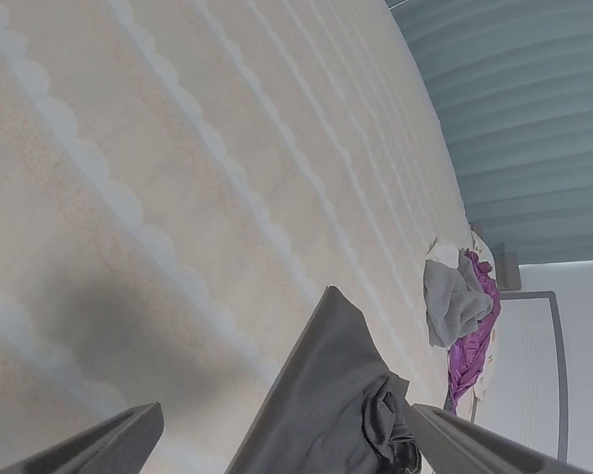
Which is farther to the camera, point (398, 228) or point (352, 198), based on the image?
point (398, 228)

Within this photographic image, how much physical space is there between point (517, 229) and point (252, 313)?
6.146ft

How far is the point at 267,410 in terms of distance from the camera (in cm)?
16.1

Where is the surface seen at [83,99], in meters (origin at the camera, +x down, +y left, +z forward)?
(-0.077, 0.110, 0.114)

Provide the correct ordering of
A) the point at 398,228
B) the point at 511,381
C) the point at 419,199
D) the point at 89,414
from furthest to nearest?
the point at 511,381 > the point at 419,199 > the point at 398,228 > the point at 89,414

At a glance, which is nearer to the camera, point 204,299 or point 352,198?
point 204,299

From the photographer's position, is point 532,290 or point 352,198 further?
point 532,290

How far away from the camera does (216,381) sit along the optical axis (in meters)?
0.14

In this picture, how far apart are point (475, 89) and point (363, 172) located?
4.409ft

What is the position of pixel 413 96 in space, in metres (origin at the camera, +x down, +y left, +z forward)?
(-0.431, -0.349, 0.749)

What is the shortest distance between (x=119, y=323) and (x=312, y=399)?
0.15 metres

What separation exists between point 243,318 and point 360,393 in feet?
0.49

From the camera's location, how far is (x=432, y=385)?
0.48 meters

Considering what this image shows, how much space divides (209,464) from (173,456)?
27mm

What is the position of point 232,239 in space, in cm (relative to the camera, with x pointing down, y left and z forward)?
(0.1, 4.1, 17.3)

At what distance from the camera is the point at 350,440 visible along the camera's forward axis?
20.7 centimetres

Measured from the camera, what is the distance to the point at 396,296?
364mm

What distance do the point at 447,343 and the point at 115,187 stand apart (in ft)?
1.82

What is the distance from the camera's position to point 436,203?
2.206 ft

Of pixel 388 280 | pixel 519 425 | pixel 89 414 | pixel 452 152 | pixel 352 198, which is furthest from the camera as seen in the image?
pixel 452 152

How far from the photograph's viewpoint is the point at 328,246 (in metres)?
0.25

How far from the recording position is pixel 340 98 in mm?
335

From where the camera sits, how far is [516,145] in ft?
3.90
